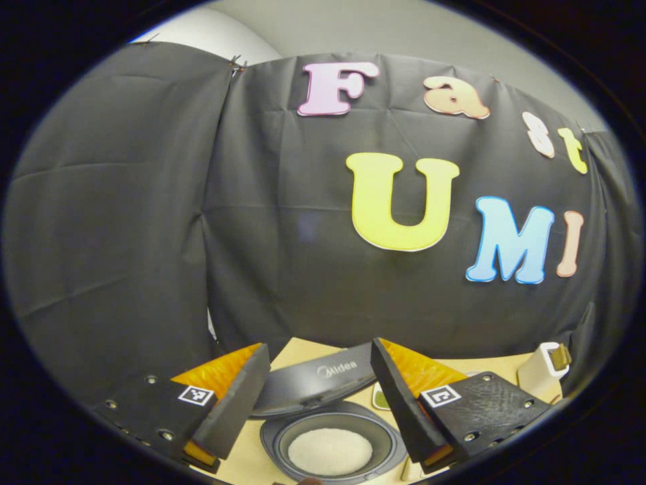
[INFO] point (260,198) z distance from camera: 67.1 cm
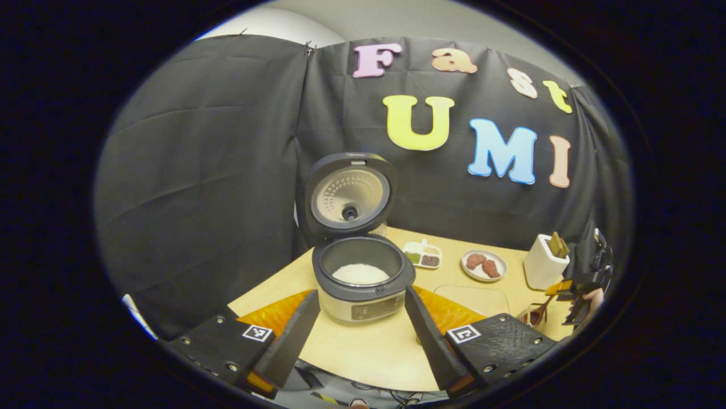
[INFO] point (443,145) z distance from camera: 73.2 cm
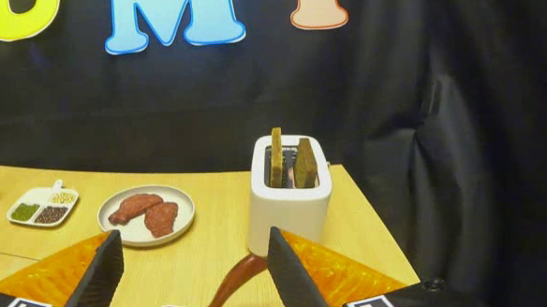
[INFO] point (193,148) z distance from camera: 78.2 cm
